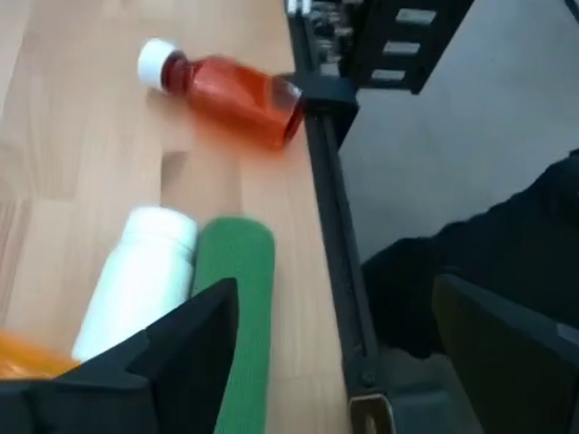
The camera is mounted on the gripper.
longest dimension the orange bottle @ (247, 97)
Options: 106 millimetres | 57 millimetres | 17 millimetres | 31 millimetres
106 millimetres

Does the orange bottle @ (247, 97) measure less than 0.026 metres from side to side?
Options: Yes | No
No

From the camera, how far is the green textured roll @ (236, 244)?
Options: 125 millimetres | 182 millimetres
182 millimetres

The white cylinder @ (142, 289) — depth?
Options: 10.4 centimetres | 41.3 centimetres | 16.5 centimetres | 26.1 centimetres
16.5 centimetres

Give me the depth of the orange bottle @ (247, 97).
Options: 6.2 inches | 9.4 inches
9.4 inches

